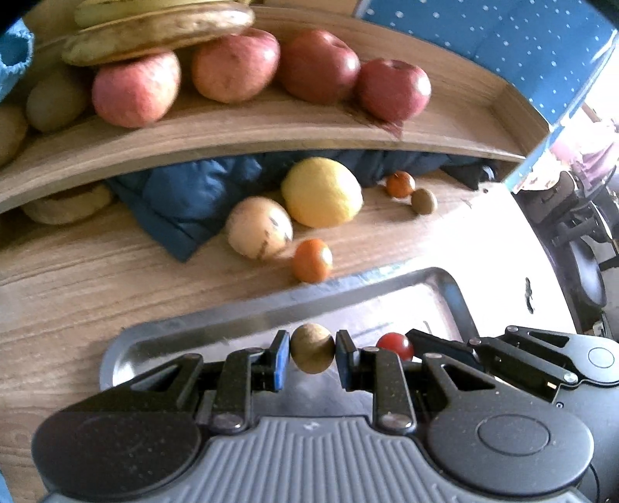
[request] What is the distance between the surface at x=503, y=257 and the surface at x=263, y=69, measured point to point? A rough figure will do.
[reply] The segment joining the surface at x=503, y=257 and the surface at x=263, y=69 has a length of 13 in.
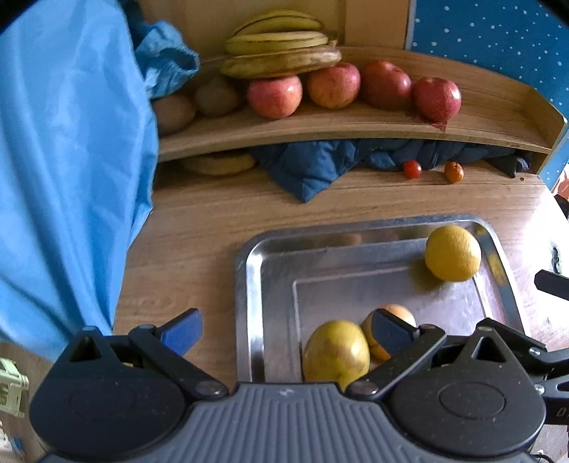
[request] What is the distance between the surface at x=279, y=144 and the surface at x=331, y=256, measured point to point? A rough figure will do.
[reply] The segment joining the surface at x=279, y=144 and the surface at x=331, y=256 has a length of 6 in.
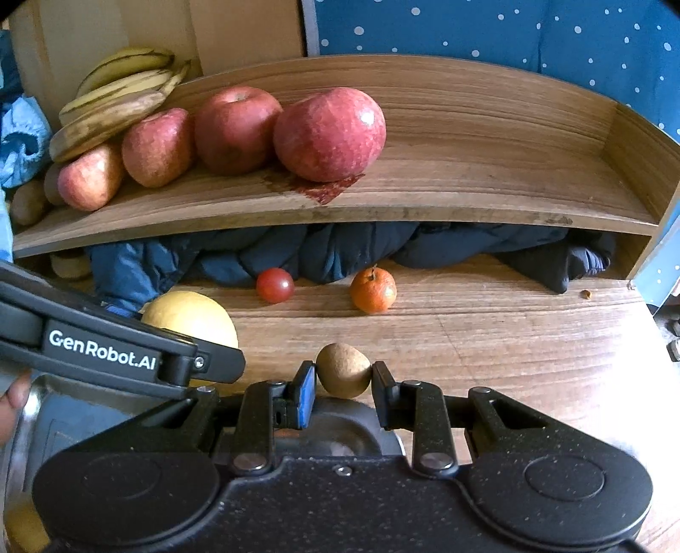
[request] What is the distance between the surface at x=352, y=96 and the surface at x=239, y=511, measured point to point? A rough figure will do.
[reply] The segment joining the surface at x=352, y=96 and the surface at x=239, y=511 has a length of 7 in.
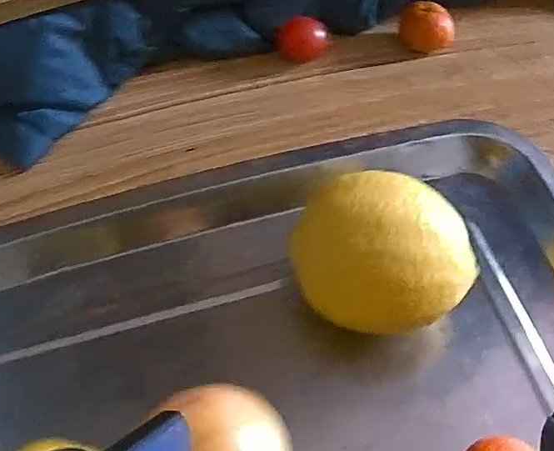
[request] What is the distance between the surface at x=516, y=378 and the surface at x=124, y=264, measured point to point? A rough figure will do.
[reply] The segment joining the surface at x=516, y=378 and the surface at x=124, y=264 has a length of 6 in.
